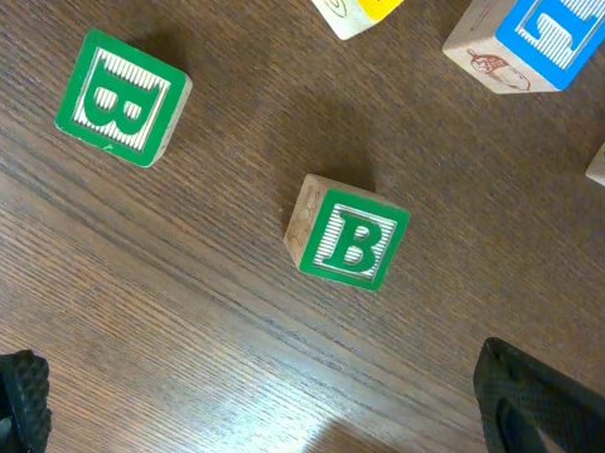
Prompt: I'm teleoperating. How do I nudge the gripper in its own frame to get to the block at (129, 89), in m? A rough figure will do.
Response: Move the gripper 0.03m left, 0.06m up and 0.05m forward.

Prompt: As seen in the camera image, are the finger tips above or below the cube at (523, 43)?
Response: The finger tips appear below the cube at (523, 43) in the camera image.

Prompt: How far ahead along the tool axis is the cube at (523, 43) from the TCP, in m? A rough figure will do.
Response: The cube at (523, 43): 0.06m.

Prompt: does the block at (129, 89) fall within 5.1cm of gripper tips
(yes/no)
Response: no

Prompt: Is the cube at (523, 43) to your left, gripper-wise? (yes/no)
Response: no

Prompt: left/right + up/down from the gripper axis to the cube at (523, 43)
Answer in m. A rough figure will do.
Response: The in-plane displacement from the gripper axis to the cube at (523, 43) amounts to 0.08m right and 0.07m up.

